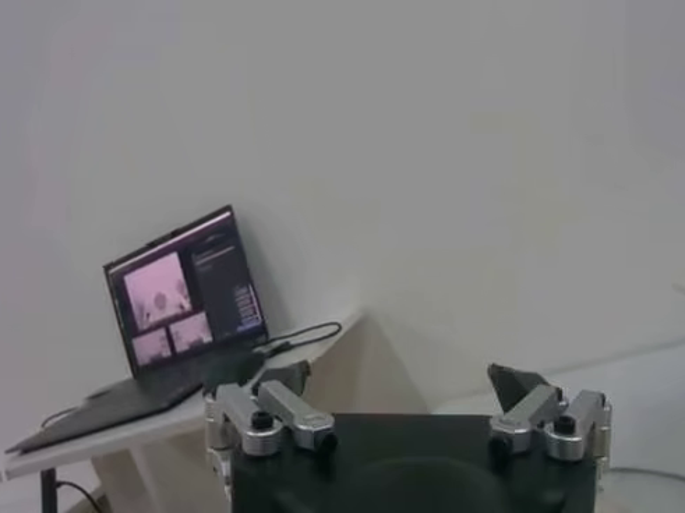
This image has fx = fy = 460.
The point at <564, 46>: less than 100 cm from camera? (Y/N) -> Y
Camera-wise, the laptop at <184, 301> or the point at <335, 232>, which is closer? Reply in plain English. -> It's the point at <335, 232>.
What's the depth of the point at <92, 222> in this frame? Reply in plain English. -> Maybe 106.6 cm.
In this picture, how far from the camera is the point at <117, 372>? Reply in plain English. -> 111.1 cm.
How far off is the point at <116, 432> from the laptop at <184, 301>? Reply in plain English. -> It comes to 33.7 cm.
